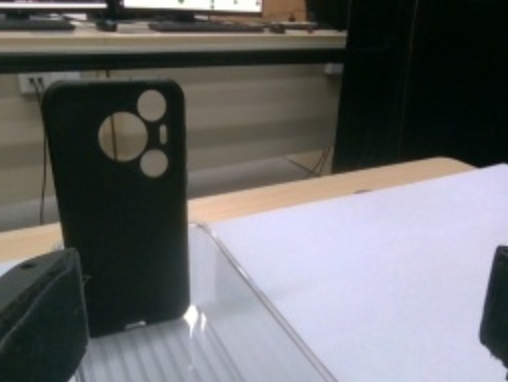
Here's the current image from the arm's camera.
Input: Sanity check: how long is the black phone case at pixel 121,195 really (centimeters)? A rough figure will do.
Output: 16 cm.
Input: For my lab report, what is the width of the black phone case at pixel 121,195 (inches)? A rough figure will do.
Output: 3 in.
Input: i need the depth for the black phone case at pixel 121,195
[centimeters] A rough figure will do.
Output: 27 cm.
